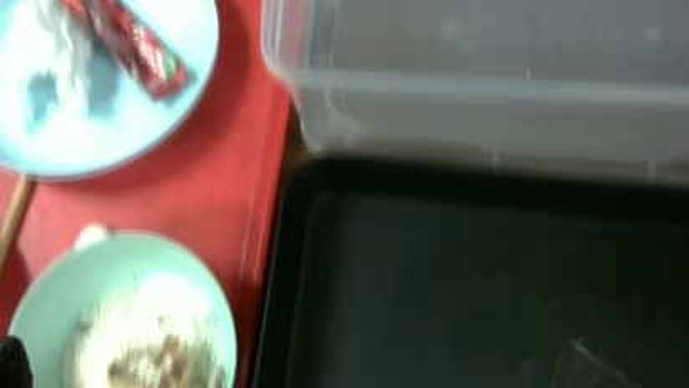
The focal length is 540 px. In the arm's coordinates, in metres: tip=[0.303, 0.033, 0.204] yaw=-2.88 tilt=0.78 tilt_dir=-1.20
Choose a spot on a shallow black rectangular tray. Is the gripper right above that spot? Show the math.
Shallow black rectangular tray: at (449, 270)
Going straight down, the gripper lands at: (331, 362)
Gap right in the picture ≈ 0.066 m
Gap up in the picture ≈ 0.049 m
Picture right, in the arm's axes = (cos(yaw), sin(yaw)) = (cos(-2.88), sin(-2.88)) = (-0.966, -0.259)
Picture up, in the arm's axes = (-sin(yaw), cos(yaw)) = (0.259, -0.966)
Move = gap right × picture right + gap up × picture up = 0.066 × (-0.966, -0.259) + 0.049 × (0.259, -0.966) = (-0.051, -0.064) m
New position = tip + move = (0.303, 0.033) + (-0.051, -0.064) = (0.252, -0.031) m
Length of the move = √((-0.051)² + (-0.064)²) = 0.082 m
Lined up (within 0.02 m)? 0.082 ≥ 0.02, so no
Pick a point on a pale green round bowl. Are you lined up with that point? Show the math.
Pale green round bowl: at (136, 260)
Going straight down, the gripper lands at: (331, 362)
Gap right in the picture ≈ -0.104 m
Gap up in the picture ≈ 0.052 m
Picture right, in the arm's axes = (cos(yaw), sin(yaw)) = (cos(-2.88), sin(-2.88)) = (-0.966, -0.259)
Picture up, in the arm's axes = (-sin(yaw), cos(yaw)) = (0.259, -0.966)
Move = gap right × picture right + gap up × picture up = -0.104 × (-0.966, -0.259) + 0.052 × (0.259, -0.966) = (0.114, -0.023) m
New position = tip + move = (0.303, 0.033) + (0.114, -0.023) = (0.417, 0.010) m
Length of the move = √(0.114² + (-0.023)²) = 0.116 m
Lined up (within 0.02 m)? 0.116 ≥ 0.02, so no
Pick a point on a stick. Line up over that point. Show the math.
Stick: at (24, 186)
Going straight down, the gripper lands at: (331, 362)
Gap right in the picture ≈ -0.196 m
Gap up in the picture ≈ 0.105 m
Picture right, in the arm's axes = (cos(yaw), sin(yaw)) = (cos(-2.88), sin(-2.88)) = (-0.966, -0.259)
Picture up, in the arm's axes = (-sin(yaw), cos(yaw)) = (0.259, -0.966)
Move = gap right × picture right + gap up × picture up = -0.196 × (-0.966, -0.259) + 0.105 × (0.259, -0.966) = (0.217, -0.051) m
New position = tip + move = (0.303, 0.033) + (0.217, -0.051) = (0.520, -0.018) m
Length of the move = √(0.217² + (-0.051)²) = 0.223 m
Lined up before moving (within 0.02 m)? 0.223 ≥ 0.02, so no
